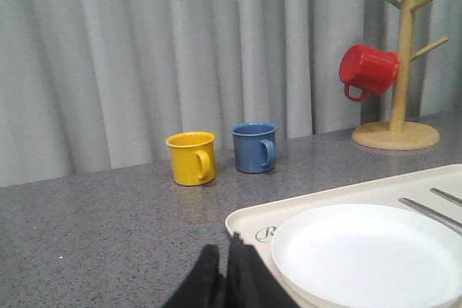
> Measure the width of the red mug @ x=367, y=68 from the image.
Approx. 3.6 inches
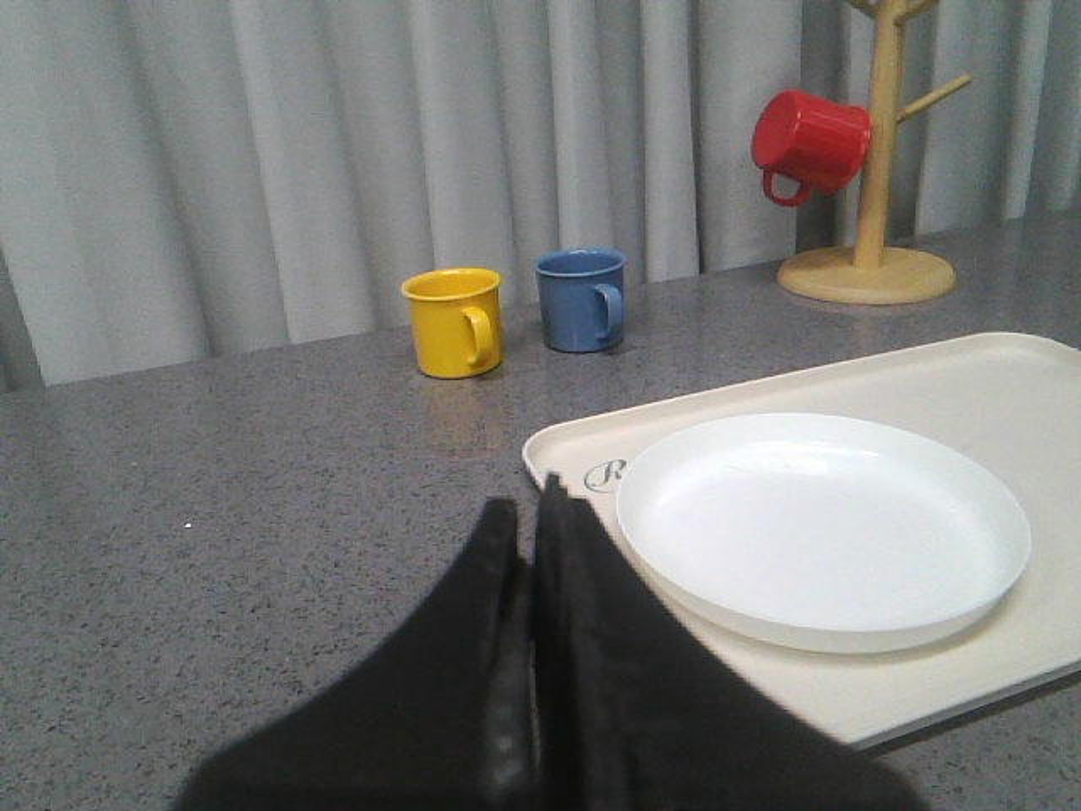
> Measure the width of the yellow mug @ x=451, y=299 from the image.
Approx. 2.6 inches
